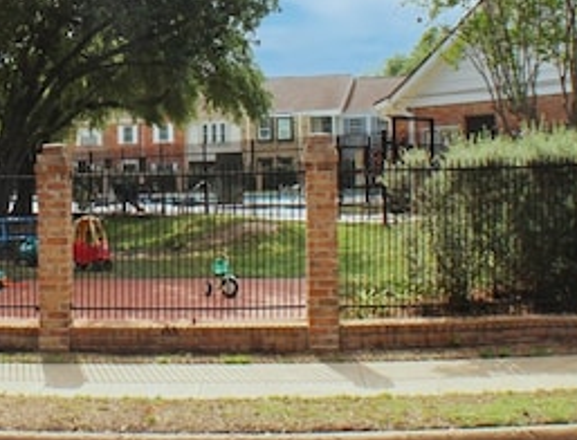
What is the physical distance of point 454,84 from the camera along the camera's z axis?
1173 inches

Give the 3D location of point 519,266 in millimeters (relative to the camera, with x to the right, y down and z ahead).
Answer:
(2559, 479, 11357)

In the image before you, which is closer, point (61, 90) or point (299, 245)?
point (299, 245)

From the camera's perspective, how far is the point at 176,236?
51.1 feet

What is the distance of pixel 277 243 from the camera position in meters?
18.3

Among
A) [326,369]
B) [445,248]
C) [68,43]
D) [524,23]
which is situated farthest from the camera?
[68,43]

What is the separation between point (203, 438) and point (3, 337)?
3.71 m

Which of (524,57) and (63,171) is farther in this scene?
(524,57)

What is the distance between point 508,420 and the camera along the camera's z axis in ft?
25.7

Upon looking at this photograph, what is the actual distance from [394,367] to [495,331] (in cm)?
152

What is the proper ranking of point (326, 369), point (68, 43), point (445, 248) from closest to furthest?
point (326, 369), point (445, 248), point (68, 43)

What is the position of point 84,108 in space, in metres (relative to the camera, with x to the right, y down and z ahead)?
(-6.10, -3.30, 27.62)

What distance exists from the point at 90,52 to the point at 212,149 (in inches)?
1393

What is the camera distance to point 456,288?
449 inches

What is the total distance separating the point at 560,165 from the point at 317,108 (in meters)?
51.6

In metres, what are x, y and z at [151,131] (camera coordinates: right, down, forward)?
(-9.04, -5.84, 61.76)

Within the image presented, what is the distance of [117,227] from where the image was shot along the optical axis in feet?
69.5

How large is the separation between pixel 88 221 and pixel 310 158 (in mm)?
6642

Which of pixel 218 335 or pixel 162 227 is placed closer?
pixel 218 335

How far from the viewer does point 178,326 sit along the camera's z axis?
10198 millimetres

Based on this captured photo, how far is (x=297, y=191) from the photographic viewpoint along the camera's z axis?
1304 cm

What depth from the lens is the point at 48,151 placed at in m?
9.85

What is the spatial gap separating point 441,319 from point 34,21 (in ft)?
49.8
